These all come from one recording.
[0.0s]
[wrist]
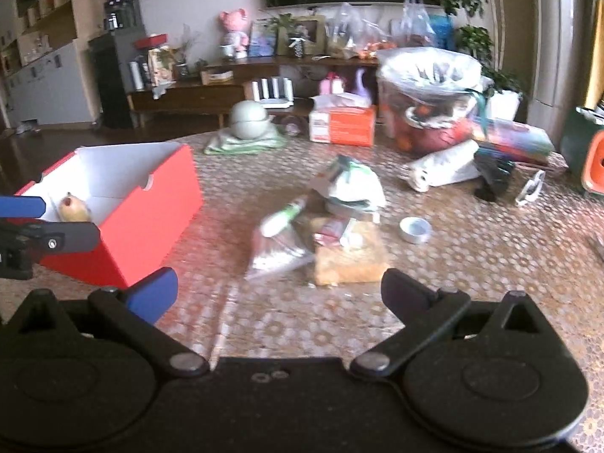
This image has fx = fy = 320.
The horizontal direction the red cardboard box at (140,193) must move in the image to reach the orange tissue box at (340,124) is right.
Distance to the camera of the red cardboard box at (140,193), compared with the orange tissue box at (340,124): closer.
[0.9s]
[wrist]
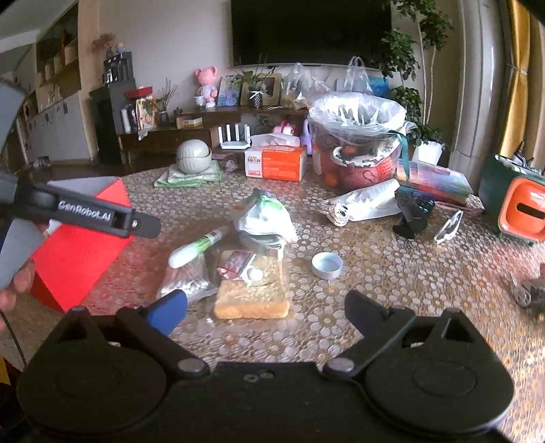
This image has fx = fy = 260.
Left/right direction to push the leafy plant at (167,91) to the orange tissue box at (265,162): right.
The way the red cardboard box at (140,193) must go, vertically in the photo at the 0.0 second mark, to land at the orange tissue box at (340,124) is up.
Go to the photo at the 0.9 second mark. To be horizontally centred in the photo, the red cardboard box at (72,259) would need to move right.
